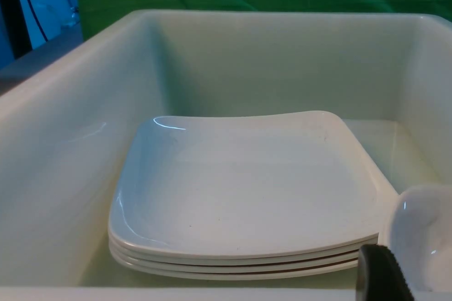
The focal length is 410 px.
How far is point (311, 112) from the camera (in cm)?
50.7
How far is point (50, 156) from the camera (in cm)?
29.2
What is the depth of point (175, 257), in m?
0.28
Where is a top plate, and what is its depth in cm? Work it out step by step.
Pixel: (260, 186)
Endpoints: (115, 190), (387, 181)
Size in pixels = sqrt((387 - 115)^2 + (190 - 181)^2) = 272 px
True size ≈ 23.4 cm
Depth = focal length * true size / size in pixels = 410 * 23.4 / 272 = 35.3 cm
